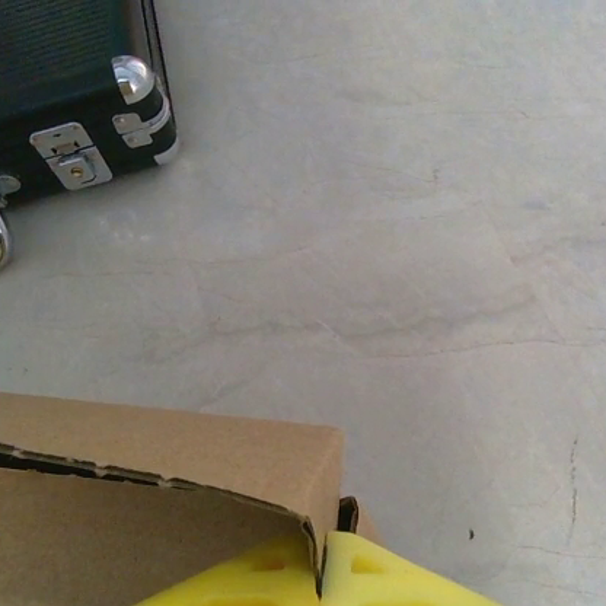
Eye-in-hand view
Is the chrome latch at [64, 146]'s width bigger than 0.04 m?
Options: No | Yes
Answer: No
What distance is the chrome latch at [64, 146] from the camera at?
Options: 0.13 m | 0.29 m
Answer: 0.29 m
